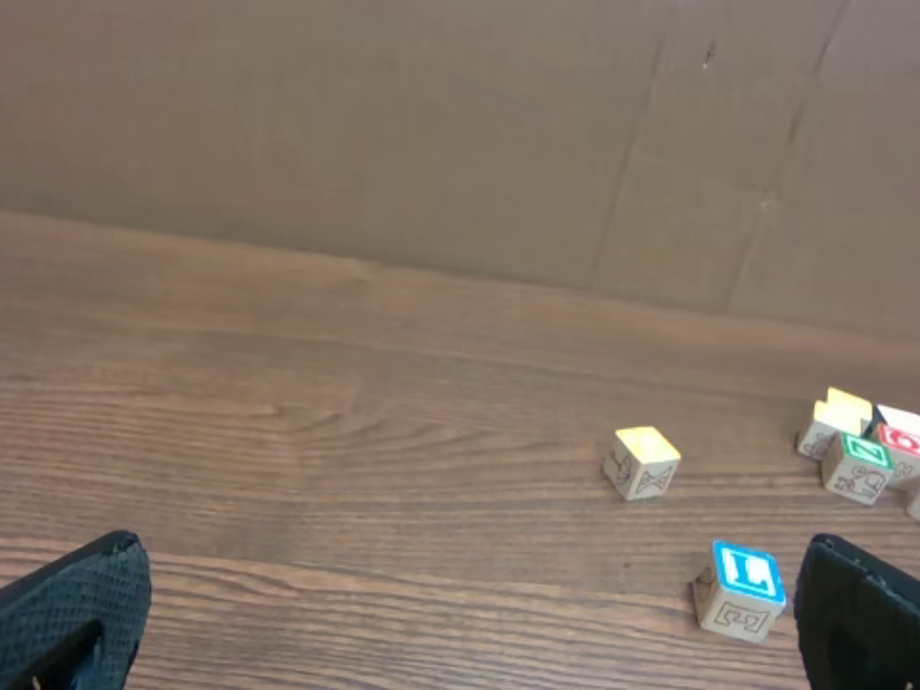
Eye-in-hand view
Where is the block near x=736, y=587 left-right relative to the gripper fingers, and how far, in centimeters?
12.7 centimeters right
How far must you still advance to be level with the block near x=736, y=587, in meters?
about 0.138 meters
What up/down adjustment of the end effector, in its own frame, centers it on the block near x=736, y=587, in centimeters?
15.4 centimeters down
